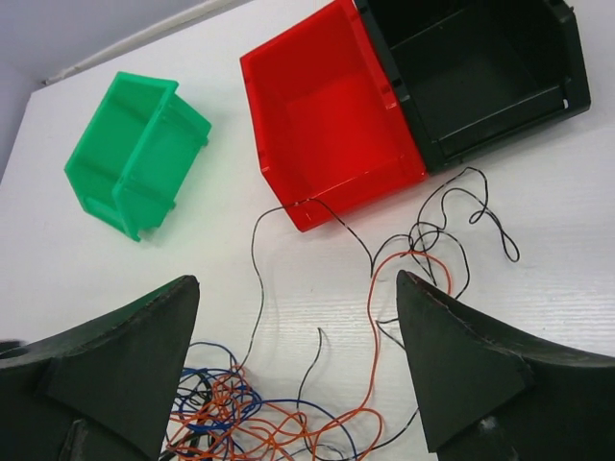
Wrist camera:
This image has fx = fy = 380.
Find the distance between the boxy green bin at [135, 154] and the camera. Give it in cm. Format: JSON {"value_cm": 40.3}
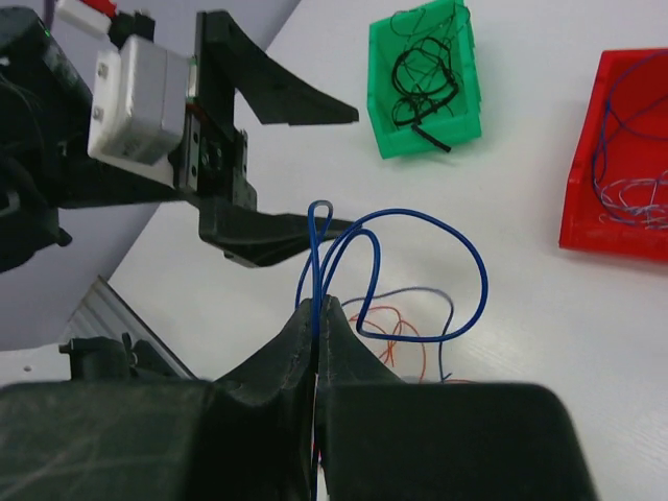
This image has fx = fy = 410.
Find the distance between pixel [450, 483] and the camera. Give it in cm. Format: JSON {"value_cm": 2.9}
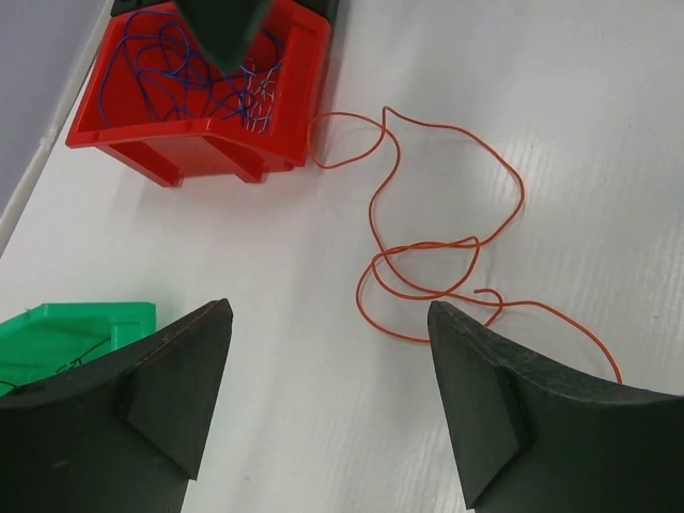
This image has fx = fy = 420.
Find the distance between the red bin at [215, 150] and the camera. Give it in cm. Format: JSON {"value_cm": 28.4}
